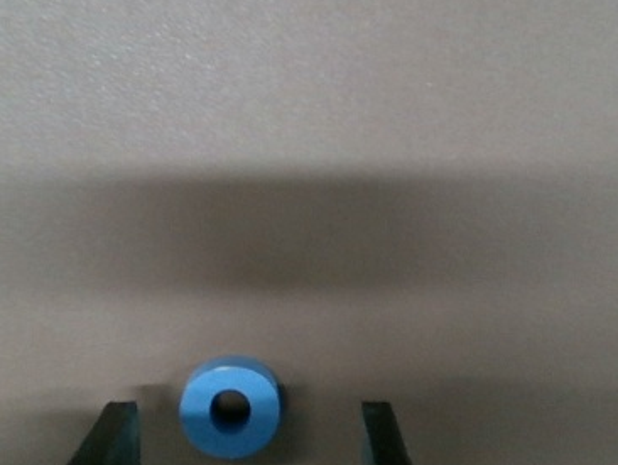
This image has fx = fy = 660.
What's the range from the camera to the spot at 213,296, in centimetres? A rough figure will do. 17 centimetres.
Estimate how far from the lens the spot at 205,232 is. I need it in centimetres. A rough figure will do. 16 centimetres.
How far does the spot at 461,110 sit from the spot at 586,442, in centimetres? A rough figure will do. 10 centimetres.
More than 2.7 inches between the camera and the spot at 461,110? Yep.
